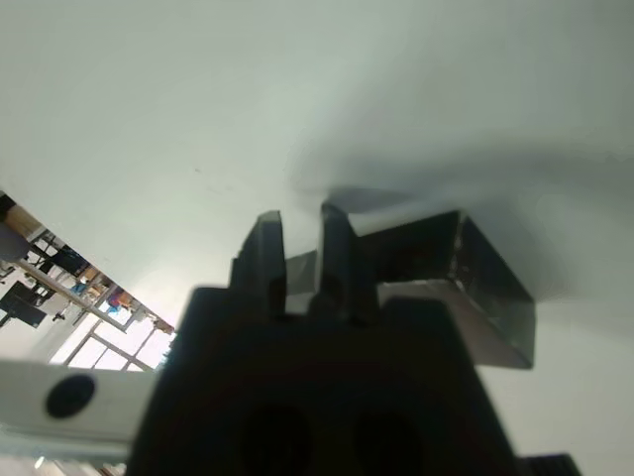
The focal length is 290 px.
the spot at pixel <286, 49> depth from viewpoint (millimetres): 75
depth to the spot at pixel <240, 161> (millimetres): 118
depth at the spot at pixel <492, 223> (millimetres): 88
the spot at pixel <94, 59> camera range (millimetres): 110
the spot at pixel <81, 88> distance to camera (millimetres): 128
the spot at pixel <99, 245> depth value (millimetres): 354
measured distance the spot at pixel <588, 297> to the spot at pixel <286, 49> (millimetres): 121
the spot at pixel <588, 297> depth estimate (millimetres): 94
